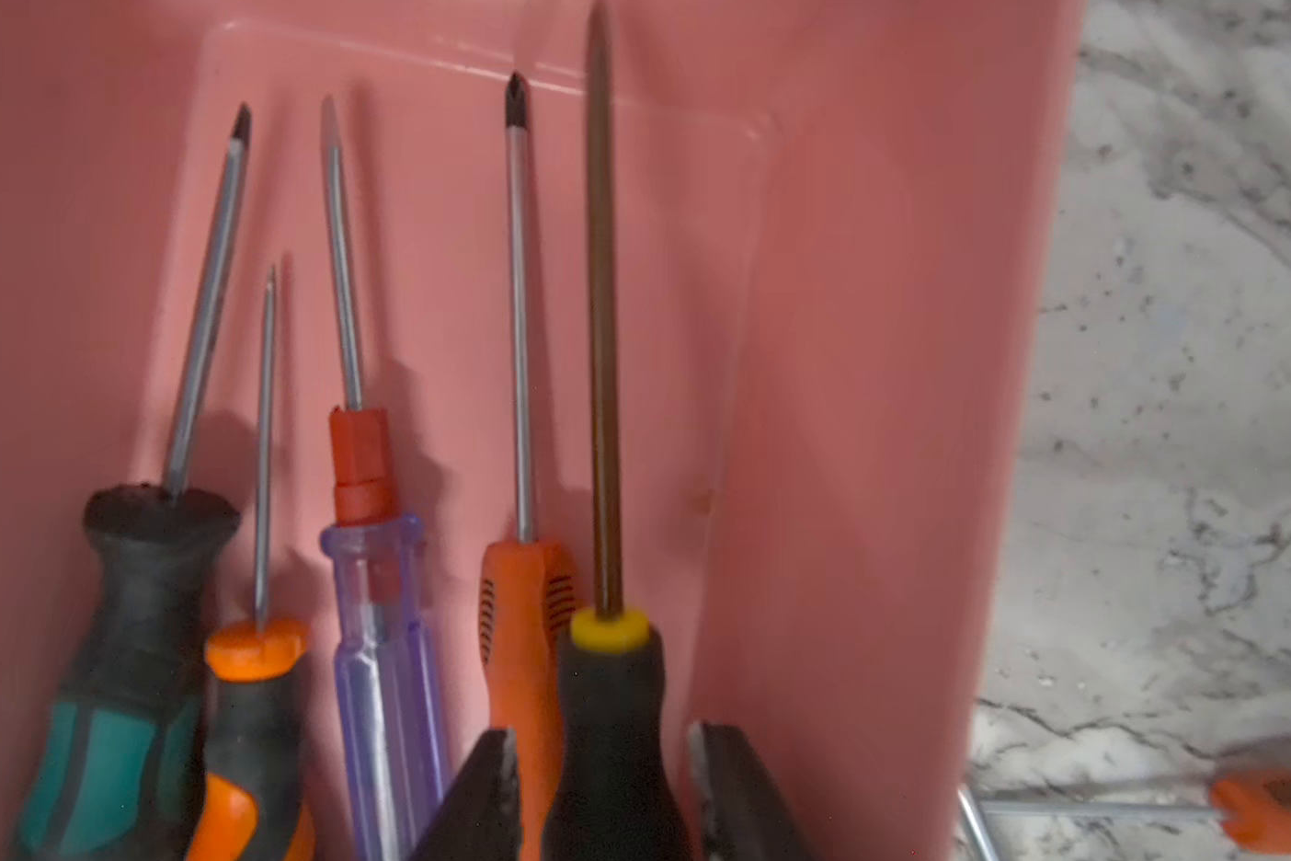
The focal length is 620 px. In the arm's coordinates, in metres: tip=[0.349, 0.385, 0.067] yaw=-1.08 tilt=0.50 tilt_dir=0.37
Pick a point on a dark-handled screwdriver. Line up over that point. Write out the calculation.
Dark-handled screwdriver: at (108, 815)
Going straight down, the gripper lands at: (580, 660)
Error right in the picture: about -0.089 m
Error up in the picture: about -0.018 m
Picture right, in the arm's axes = (cos(yaw), sin(yaw)) = (cos(-1.08), sin(-1.08)) = (0.471, -0.882)
Picture up, in the arm's axes = (-sin(yaw), cos(yaw)) = (0.882, 0.471)
Move = error right * picture right + error up * picture up = -0.089 * (0.471, -0.882) + (-0.018) * (0.882, 0.471) = (-0.058, 0.070) m
New position = tip + move = (0.349, 0.385) + (-0.058, 0.070) = (0.291, 0.455) m
Distance to move = sqrt((-0.058)^2 + 0.070^2) = 0.091 m
Already lined up (within 0.02 m)? 0.091 >= 0.02, so no
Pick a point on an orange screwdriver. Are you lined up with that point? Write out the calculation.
Orange screwdriver: at (526, 569)
Going straight down, the gripper lands at: (580, 660)
Error right in the picture: about -0.012 m
Error up in the picture: about 0.024 m
Picture right, in the arm's axes = (cos(yaw), sin(yaw)) = (cos(-1.08), sin(-1.08)) = (0.471, -0.882)
Picture up, in the arm's axes = (-sin(yaw), cos(yaw)) = (0.882, 0.471)
Move = error right * picture right + error up * picture up = -0.012 * (0.471, -0.882) + 0.024 * (0.882, 0.471) = (0.016, 0.022) m
New position = tip + move = (0.349, 0.385) + (0.016, 0.022) = (0.365, 0.407) m
Distance to move = sqrt(0.016^2 + 0.022^2) = 0.027 m
Lined up (within 0.02 m)? 0.027 >= 0.02, so no
